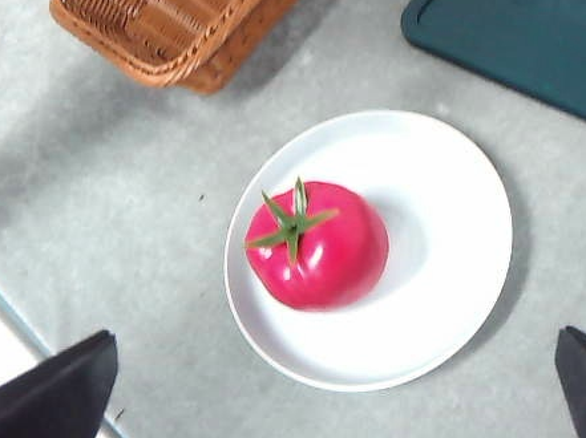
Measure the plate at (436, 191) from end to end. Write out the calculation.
True size: about 18.4 cm
Endpoints: (225, 250), (510, 250)
Size in pixels = 510 - 225 = 285 px
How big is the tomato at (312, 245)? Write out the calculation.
True size: about 8.3 cm
Endpoints: (246, 245), (388, 245)
Size in pixels = 388 - 246 = 142 px
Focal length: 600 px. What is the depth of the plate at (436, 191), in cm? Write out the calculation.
Distance from the camera = focal length * true size / size in pixels = 600 * 18.4 / 285 = 38.7 cm
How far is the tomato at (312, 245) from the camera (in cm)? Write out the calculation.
Distance from the camera = focal length * true size / size in pixels = 600 * 8.3 / 142 = 35.1 cm
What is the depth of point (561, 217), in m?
0.357
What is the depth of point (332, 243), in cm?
32.7
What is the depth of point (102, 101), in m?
0.527
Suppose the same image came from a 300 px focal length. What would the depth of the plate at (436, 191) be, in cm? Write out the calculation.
Distance from the camera = focal length * true size / size in pixels = 300 * 18.4 / 285 = 19.4 cm
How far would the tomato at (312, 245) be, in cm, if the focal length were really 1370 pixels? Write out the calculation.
Distance from the camera = focal length * true size / size in pixels = 1370 * 8.3 / 142 = 80.1 cm
